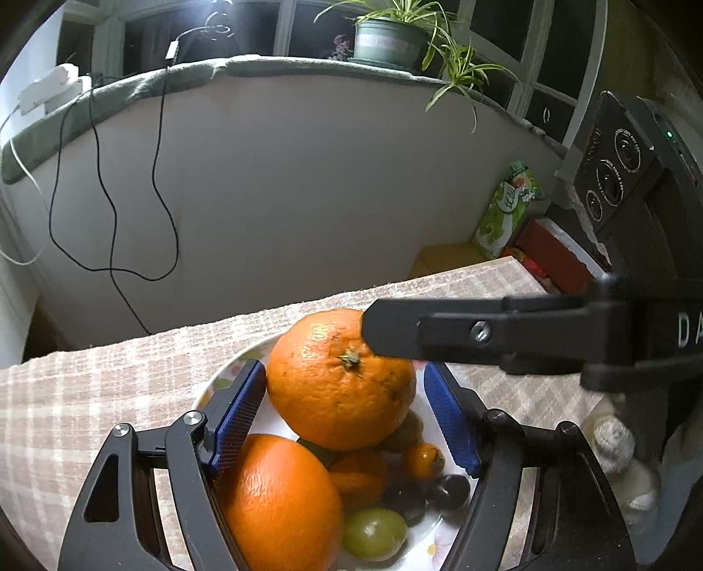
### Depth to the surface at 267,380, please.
11 centimeters

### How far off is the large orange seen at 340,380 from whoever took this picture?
10 centimeters

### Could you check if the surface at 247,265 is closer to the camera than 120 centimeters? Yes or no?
yes

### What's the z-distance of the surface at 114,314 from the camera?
39 centimeters

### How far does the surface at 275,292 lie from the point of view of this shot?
59 centimeters

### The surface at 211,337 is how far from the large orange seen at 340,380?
13 centimeters

